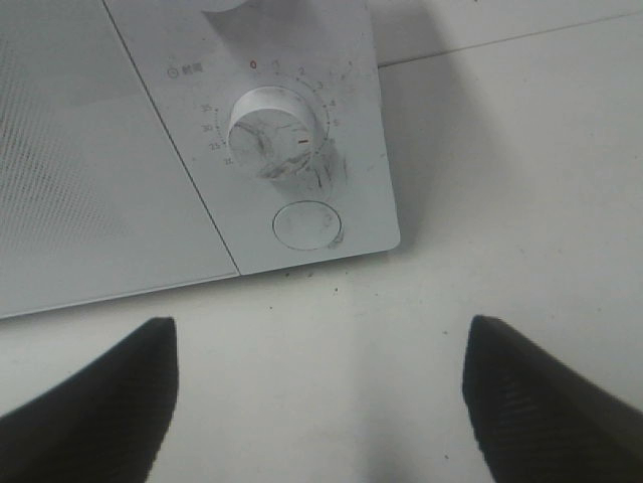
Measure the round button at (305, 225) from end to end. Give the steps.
Real size ≈ 3.5 cm
Opposite edges: (273, 225), (341, 225)
Size in pixels = 341 - 273 = 68 px
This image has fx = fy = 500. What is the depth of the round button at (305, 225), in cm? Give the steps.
Depth = focal length · real size / size in pixels = 500 · 3.5 / 68 = 25.7 cm
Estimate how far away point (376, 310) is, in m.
0.27
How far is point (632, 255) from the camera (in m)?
0.26
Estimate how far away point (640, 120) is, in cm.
34.2
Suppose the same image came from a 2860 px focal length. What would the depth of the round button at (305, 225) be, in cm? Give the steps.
Depth = focal length · real size / size in pixels = 2860 · 3.5 / 68 = 147.2 cm
